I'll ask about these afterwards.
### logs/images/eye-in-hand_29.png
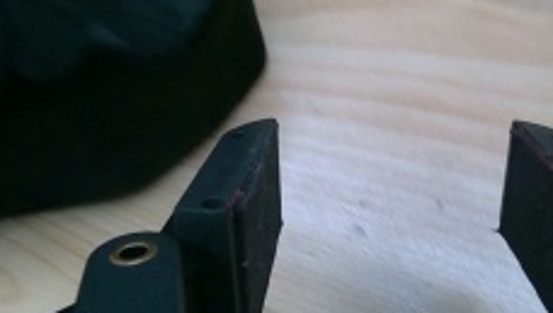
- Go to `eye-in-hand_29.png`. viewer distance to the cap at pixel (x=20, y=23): 112 millimeters.
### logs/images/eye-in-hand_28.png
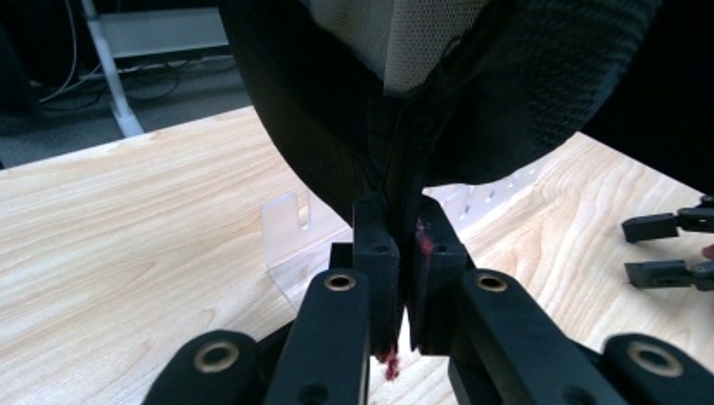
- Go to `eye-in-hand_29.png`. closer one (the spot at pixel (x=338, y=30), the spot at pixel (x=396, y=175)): The spot at pixel (x=396, y=175).
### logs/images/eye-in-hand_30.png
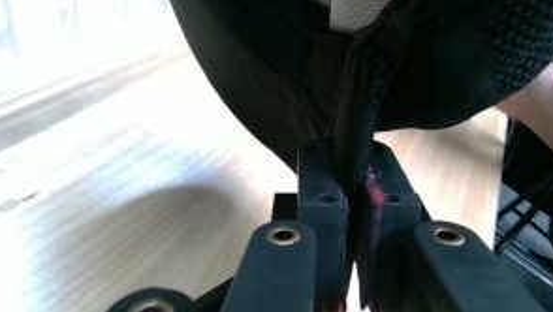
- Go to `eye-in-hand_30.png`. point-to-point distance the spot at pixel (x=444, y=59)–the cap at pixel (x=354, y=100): 18 millimeters.
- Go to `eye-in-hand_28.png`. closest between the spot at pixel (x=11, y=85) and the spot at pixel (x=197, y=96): The spot at pixel (x=11, y=85).
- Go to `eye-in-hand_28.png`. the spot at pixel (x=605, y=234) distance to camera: 364 millimeters.
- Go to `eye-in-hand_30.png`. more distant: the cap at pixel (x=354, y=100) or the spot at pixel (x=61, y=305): The spot at pixel (x=61, y=305).
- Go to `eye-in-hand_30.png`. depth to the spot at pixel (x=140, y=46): 315 millimeters.
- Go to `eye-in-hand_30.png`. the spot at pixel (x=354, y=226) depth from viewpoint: 93 millimeters.
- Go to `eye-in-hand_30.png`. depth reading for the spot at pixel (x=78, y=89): 266 millimeters.
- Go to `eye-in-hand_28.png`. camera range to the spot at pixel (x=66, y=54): 1459 millimeters.
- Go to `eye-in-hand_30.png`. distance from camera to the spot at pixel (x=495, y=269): 62 millimeters.
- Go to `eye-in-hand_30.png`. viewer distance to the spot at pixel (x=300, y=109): 129 millimeters.
